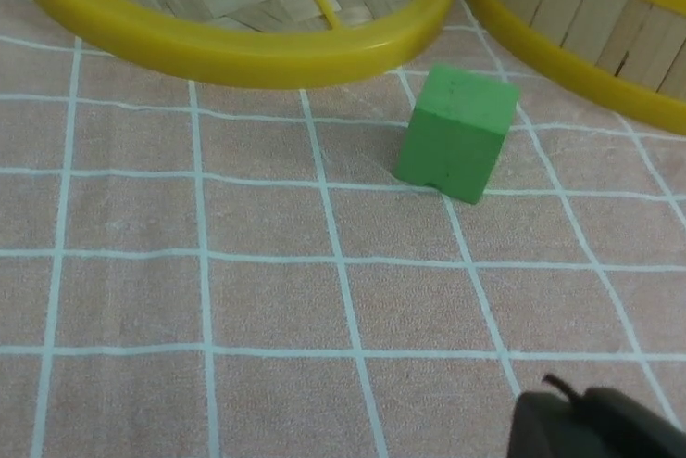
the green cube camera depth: 307mm
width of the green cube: 35mm
